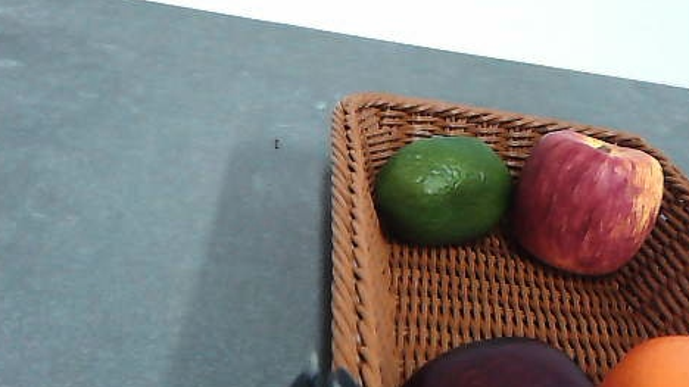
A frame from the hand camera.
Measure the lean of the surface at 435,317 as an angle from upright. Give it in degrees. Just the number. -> 90
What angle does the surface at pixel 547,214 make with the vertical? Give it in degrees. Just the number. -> 1
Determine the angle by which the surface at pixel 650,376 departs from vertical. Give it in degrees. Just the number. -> 52
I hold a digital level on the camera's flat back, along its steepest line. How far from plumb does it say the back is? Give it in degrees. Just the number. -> 29
